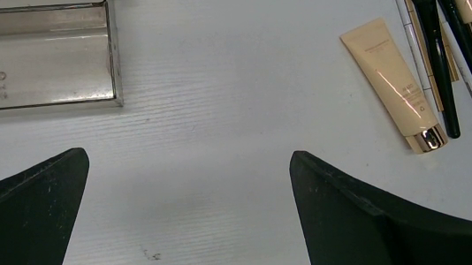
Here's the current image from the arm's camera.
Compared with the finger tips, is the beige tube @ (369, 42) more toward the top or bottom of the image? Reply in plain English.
The beige tube @ (369, 42) is nearer the top of the image than the finger tips.
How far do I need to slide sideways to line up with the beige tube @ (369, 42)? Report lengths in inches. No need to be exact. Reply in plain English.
Seen from the wrist camera, the beige tube @ (369, 42) is offset from the fingertips by 7 inches to the right.
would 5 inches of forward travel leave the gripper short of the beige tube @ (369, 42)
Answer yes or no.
Yes
